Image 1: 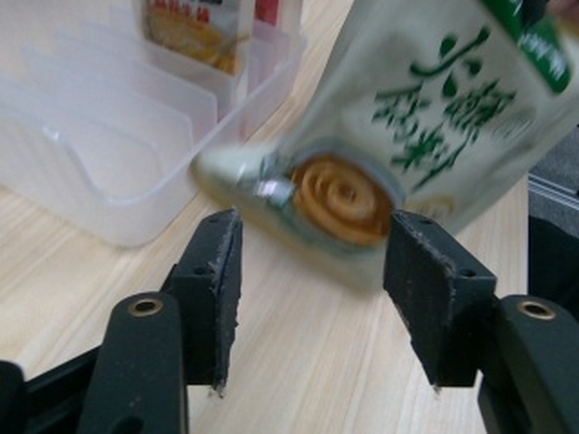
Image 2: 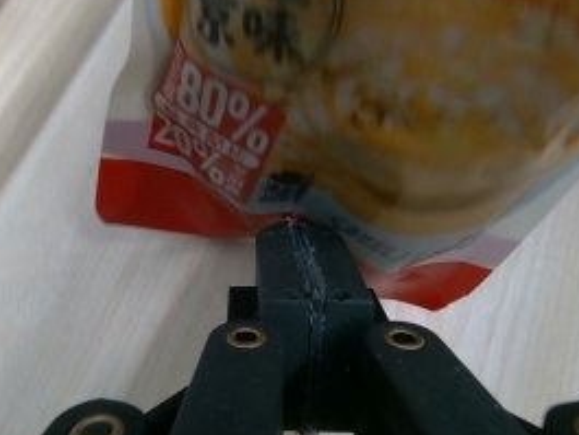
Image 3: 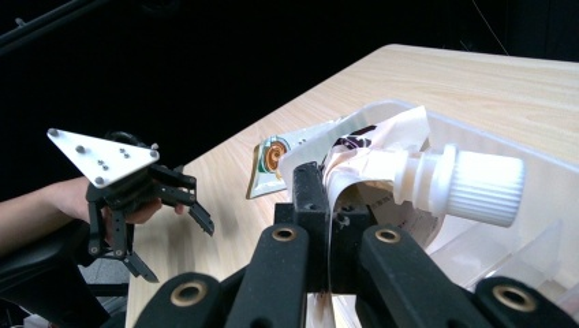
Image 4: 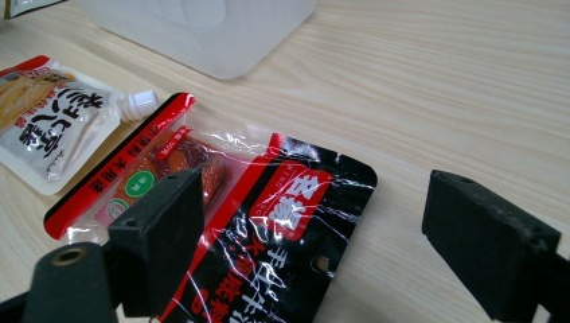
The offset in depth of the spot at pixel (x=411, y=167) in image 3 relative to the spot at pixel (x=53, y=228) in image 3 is -31.5 cm.
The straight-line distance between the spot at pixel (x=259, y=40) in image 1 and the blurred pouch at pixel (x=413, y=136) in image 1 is 19.0 cm.
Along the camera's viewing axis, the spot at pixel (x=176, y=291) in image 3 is 5.3 cm out.
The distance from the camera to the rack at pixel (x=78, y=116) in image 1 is 20.4 cm.
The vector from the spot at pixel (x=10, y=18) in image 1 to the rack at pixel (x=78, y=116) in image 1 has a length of 8.8 cm.
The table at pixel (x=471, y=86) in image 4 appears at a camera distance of 20.6 cm.
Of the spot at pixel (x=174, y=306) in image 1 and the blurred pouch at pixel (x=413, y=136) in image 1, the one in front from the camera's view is the spot at pixel (x=174, y=306) in image 1.
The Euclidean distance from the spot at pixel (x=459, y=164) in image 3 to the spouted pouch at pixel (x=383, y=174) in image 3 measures 2.1 cm.
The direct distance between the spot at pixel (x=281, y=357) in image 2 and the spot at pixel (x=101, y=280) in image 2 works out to 6.9 cm.
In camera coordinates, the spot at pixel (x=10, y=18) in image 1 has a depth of 22.8 cm.
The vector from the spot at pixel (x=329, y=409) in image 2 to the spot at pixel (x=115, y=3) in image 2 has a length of 13.2 cm.
